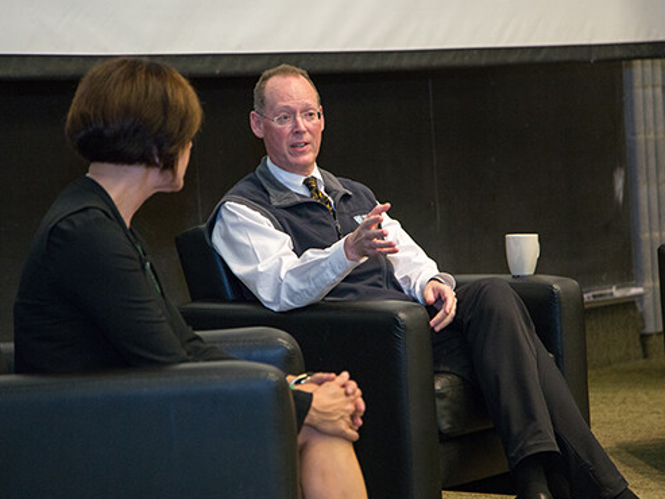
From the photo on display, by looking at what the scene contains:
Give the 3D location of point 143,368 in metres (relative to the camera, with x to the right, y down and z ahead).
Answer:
(-0.30, 0.19, 3.39)

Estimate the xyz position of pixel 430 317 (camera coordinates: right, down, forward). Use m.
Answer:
(0.25, 0.18, 5.56)

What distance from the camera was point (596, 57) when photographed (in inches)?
340

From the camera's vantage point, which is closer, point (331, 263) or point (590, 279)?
point (331, 263)

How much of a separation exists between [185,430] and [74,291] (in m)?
0.30

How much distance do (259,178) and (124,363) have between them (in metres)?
2.12

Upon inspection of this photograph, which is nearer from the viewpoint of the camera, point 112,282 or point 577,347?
point 112,282

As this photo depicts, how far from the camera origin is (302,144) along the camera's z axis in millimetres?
5729

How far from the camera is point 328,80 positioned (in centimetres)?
847

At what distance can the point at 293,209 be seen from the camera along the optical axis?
220 inches

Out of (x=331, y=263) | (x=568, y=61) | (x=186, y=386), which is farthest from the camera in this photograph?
(x=568, y=61)

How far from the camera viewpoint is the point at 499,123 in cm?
953

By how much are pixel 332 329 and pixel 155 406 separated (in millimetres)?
1539

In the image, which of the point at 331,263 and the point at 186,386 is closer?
the point at 186,386

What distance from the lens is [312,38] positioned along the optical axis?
7185 millimetres

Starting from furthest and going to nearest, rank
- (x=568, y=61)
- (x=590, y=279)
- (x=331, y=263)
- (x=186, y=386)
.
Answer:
(x=590, y=279)
(x=568, y=61)
(x=331, y=263)
(x=186, y=386)

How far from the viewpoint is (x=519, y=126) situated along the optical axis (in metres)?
9.66

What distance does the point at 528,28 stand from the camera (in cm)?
829

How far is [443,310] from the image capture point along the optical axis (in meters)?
5.24

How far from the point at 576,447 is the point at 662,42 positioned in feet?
14.8

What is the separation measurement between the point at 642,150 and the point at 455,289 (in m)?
4.78

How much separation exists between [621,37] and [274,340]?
501 centimetres

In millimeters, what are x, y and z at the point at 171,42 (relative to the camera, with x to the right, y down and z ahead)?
(-492, -635, 6614)
